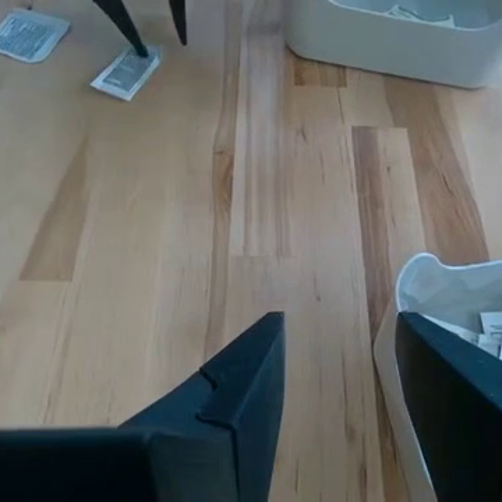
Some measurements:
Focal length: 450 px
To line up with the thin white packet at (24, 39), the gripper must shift left.
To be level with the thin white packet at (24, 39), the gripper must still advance 0.296 m.
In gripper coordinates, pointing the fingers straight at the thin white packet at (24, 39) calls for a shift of 0.234 m left and 0.089 m up.
